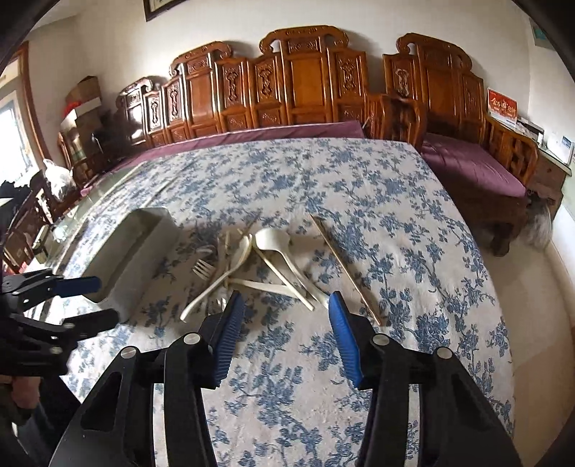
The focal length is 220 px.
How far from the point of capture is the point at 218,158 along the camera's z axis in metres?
0.615

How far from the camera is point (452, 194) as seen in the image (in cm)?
64.7

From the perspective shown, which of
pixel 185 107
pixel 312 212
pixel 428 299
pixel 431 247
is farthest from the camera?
pixel 185 107

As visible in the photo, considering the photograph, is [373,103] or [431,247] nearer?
[431,247]

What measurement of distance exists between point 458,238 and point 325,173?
301 mm

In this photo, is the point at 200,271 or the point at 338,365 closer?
the point at 338,365

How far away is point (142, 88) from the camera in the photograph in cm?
115.9

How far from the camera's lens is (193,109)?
4.022 feet

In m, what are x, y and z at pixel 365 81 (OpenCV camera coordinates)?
(0.442, -0.902, 0.938)

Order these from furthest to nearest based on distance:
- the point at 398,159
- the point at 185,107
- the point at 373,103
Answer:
the point at 185,107 > the point at 373,103 > the point at 398,159

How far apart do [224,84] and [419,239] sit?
1418 millimetres

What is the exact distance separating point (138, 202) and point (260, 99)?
1004 millimetres

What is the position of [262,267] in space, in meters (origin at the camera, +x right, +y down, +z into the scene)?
(-0.031, 0.034, 0.295)

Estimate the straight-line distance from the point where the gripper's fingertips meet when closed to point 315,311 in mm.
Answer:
121

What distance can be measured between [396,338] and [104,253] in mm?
465

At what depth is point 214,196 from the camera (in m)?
0.449

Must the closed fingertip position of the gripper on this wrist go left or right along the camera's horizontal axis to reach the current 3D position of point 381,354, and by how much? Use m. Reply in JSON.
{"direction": "right", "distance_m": 0.033}

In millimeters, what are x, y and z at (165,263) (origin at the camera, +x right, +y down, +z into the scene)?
(-196, 34, 323)

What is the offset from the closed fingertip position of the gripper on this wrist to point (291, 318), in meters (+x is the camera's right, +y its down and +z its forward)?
(0.005, 0.048, 0.108)

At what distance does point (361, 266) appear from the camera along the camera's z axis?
275 mm

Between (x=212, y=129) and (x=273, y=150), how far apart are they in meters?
0.958

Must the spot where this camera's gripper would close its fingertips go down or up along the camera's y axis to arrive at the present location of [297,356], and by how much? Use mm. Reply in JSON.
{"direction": "down", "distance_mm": 79}

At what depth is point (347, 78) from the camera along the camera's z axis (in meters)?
0.954

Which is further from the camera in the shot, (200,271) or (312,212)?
(312,212)

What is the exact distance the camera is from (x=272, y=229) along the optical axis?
31.3 cm

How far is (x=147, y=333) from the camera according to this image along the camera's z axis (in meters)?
0.233

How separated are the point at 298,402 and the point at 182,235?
326mm
